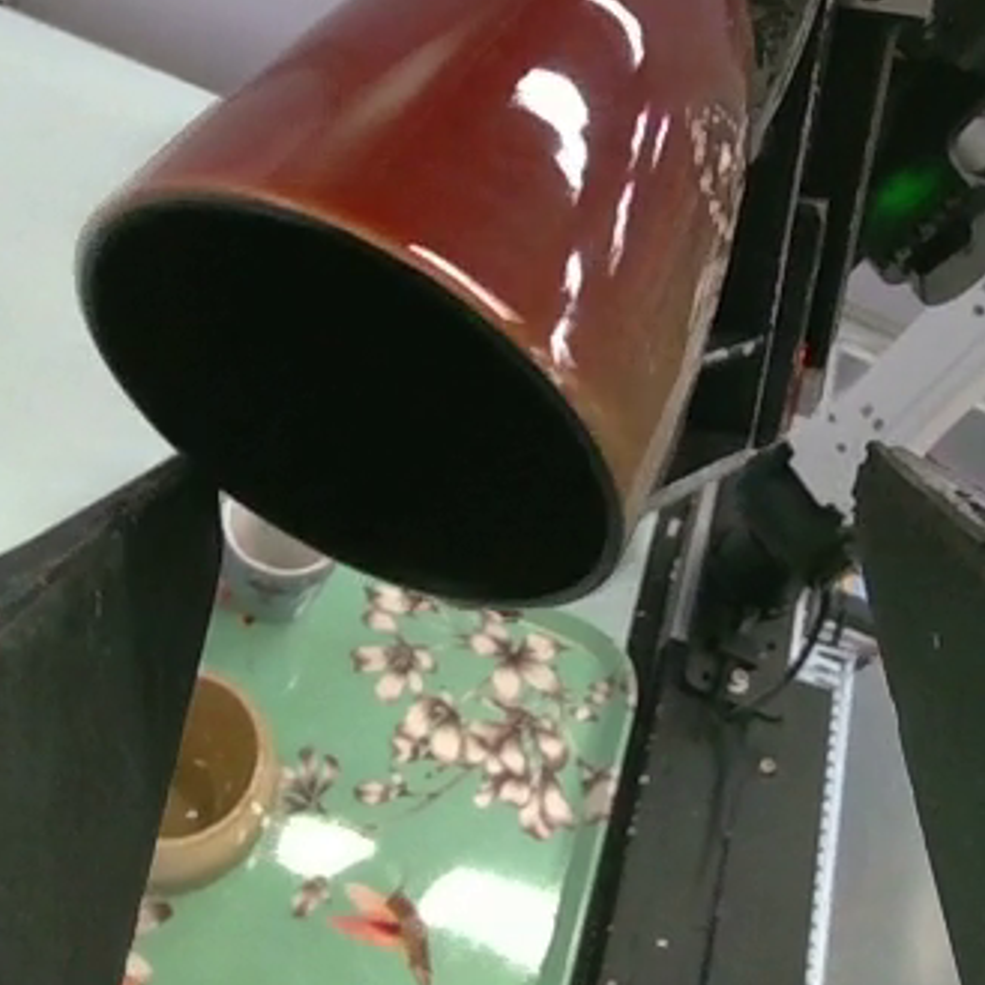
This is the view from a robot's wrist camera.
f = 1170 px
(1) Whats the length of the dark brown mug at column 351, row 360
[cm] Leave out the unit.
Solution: 9.6
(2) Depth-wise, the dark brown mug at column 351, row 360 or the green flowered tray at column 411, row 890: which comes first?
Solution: dark brown mug
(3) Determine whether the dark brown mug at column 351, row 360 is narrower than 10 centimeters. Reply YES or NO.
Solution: YES
